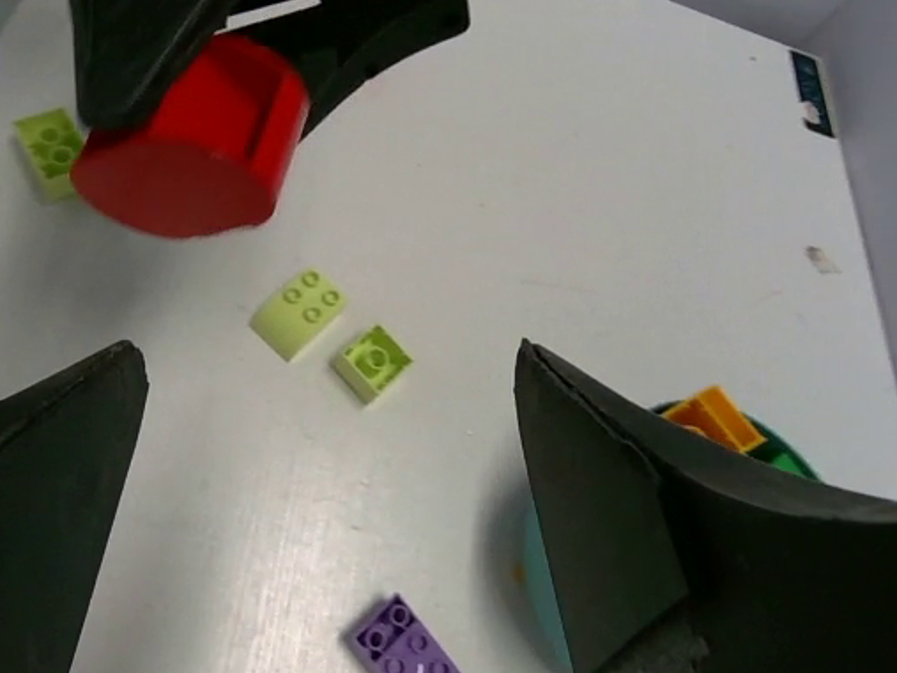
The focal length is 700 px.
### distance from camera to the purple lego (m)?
0.328 meters.

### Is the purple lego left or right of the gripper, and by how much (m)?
0.029 meters to the right.

